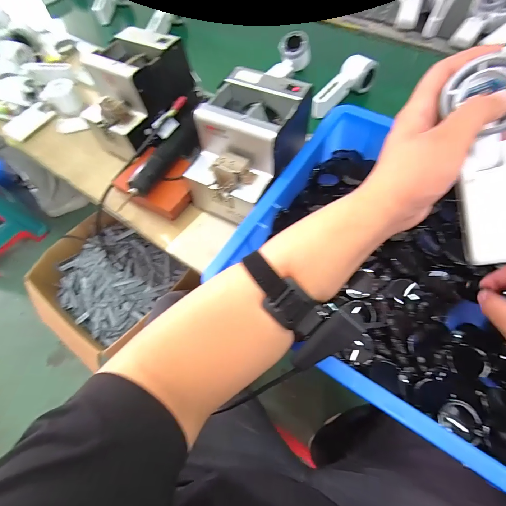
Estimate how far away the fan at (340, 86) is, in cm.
56.9
